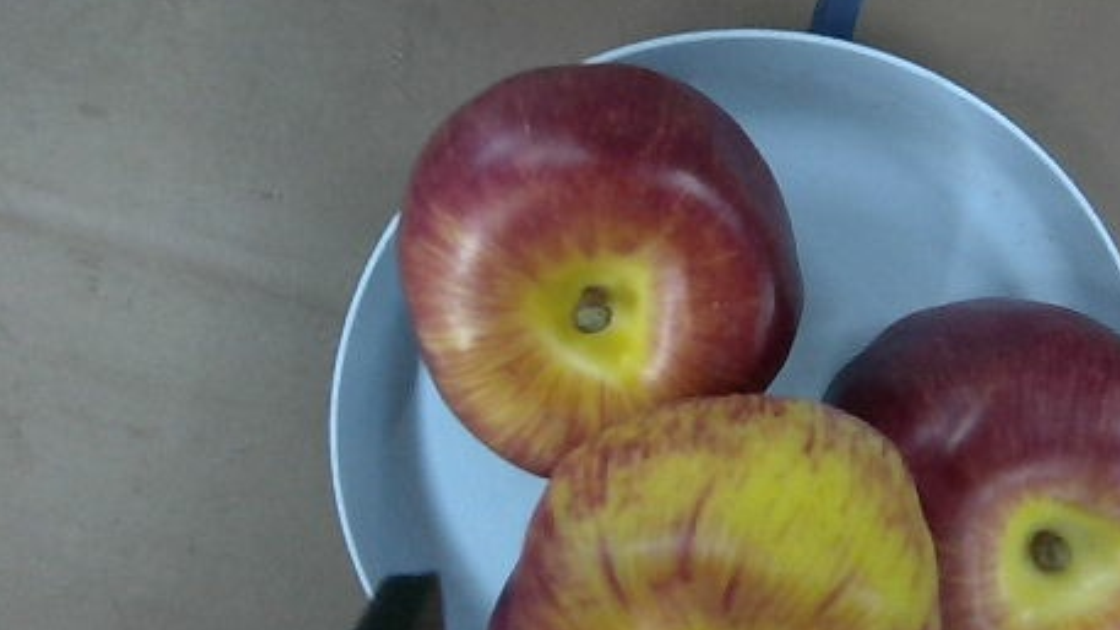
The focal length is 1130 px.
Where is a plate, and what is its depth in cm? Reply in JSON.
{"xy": [922, 197], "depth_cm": 25.4}
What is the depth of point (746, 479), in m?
0.15
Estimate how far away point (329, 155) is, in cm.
26.1
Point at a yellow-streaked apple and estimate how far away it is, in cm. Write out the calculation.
Pixel: (714, 606)
Opposite edges: (508, 583), (934, 583)
Apparent size = 934 - 508 = 426 px
True size ≈ 5.9 cm
Distance = focal length · true size / apparent size = 1130 · 5.9 / 426 = 15.7 cm
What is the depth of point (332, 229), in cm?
26.4
